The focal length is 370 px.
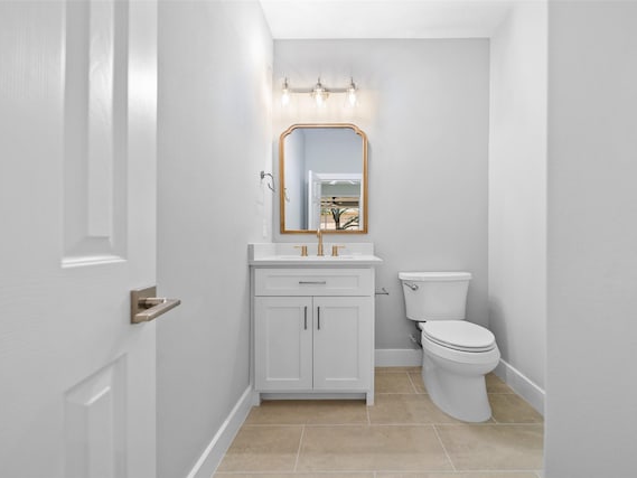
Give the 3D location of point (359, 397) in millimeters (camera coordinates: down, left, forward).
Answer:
(938, -244, 2181)

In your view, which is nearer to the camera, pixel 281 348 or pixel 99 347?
pixel 99 347

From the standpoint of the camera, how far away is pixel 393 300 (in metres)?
2.80

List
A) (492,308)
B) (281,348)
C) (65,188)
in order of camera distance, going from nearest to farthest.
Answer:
(65,188) → (281,348) → (492,308)

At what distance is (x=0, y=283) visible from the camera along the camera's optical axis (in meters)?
0.38

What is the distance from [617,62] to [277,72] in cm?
221

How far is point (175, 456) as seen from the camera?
1.17 metres

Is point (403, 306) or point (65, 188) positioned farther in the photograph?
point (403, 306)

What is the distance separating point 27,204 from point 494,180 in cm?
281

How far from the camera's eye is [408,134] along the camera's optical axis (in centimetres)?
280

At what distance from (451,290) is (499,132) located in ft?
3.80

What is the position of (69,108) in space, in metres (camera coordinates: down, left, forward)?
(-0.17, 0.32, 0.48)

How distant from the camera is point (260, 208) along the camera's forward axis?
94.8 inches

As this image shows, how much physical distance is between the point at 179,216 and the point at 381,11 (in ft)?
6.99

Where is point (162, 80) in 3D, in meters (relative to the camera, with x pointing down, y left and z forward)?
(-0.47, 0.46, 1.09)

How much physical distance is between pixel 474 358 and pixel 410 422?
1.55ft

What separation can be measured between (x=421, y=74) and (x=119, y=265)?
278 cm

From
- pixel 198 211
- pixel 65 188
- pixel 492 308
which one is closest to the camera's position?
pixel 65 188

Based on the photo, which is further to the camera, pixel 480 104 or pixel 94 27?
pixel 480 104

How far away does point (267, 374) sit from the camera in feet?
6.94

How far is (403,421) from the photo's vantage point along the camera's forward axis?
195cm

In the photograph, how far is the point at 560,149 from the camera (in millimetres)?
1124

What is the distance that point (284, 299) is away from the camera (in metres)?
2.15
